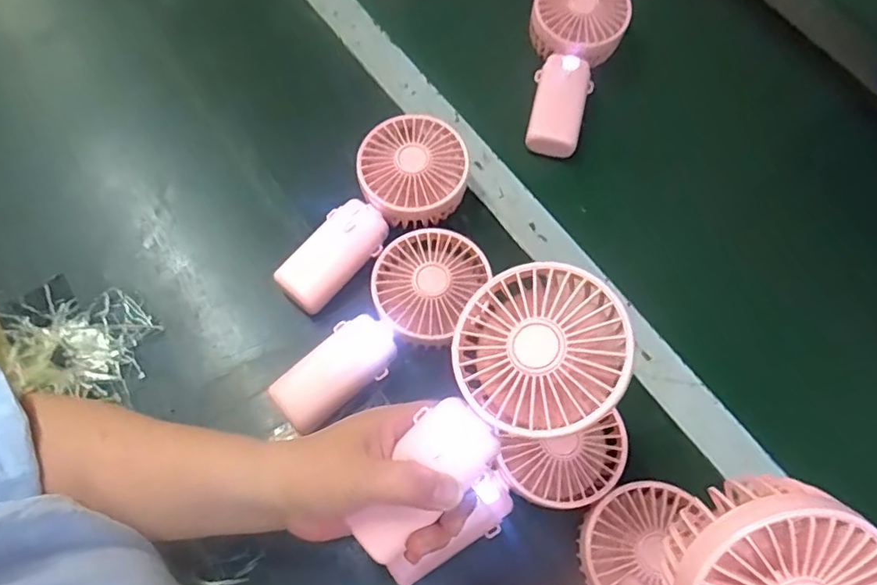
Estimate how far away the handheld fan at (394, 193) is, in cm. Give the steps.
Endpoints: (287, 297), (453, 130)
Actual span ~ 18.8 cm
Span in pixels = sqrt((453 - 287)**2 + (297 - 130)**2) = 235 px
Focal length ~ 560 px
Depth = focal length * actual span / span in pixels = 560 * 18.8 / 235 = 44.8 cm
